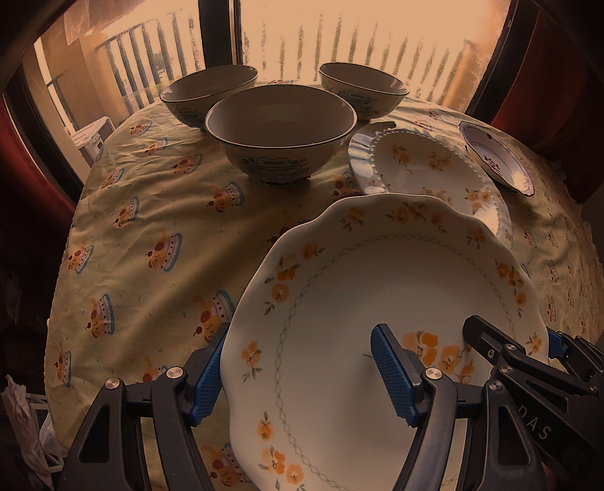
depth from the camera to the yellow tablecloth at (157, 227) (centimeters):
19
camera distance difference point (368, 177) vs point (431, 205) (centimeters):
6
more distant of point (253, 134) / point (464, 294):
point (253, 134)
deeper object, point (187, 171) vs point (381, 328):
point (187, 171)
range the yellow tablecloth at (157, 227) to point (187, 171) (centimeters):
8
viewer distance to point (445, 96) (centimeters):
162
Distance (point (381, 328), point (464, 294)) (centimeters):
7
